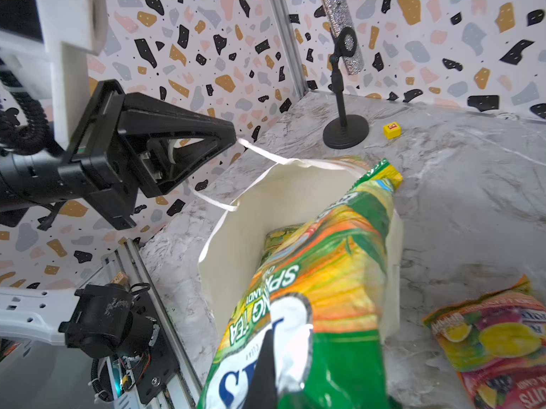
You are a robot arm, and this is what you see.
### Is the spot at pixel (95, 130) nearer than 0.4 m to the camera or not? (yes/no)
yes

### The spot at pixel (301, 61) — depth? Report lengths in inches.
It's roughly 31.3 in from the lens.

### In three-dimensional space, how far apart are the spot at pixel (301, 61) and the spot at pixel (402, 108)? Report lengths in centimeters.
It's about 38.4 cm.

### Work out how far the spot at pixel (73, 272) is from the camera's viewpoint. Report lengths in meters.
It's 0.627 m away.

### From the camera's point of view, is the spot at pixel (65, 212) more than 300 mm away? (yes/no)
yes

